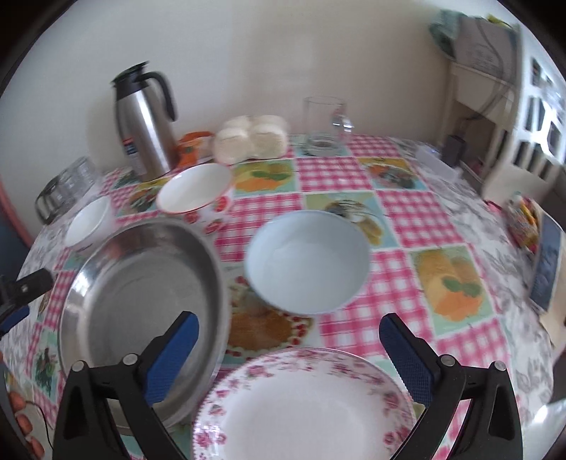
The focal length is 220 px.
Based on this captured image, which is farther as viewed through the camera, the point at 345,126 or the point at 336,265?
the point at 345,126

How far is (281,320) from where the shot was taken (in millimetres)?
210

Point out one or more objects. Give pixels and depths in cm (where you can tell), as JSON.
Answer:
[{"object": "pale blue bowl", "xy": [307, 262], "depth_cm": 22.3}, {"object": "white square-rimmed bowl", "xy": [89, 221]}, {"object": "steel plate", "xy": [141, 300], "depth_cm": 19.5}, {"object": "strawberry bowl", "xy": [194, 191], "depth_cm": 30.8}]

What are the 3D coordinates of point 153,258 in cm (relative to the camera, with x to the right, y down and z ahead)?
(-15.8, 1.1, 22.3)

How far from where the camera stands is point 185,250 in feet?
0.703

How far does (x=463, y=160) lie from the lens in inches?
18.64

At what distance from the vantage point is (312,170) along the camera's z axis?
368 millimetres

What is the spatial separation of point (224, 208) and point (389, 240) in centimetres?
21.7

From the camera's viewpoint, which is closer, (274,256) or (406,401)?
(406,401)

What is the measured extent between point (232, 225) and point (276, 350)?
0.179 meters

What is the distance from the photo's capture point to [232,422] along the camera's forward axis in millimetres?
138

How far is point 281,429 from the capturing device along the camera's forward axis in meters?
0.138

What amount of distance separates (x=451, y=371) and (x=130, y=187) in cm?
59.3

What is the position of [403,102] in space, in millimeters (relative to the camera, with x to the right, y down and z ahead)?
(317, -403, 430)

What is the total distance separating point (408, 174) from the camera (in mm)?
361

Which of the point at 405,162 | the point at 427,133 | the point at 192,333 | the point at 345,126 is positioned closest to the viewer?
the point at 192,333

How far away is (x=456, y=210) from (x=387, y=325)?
34.4cm

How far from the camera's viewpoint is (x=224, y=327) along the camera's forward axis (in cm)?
14.7
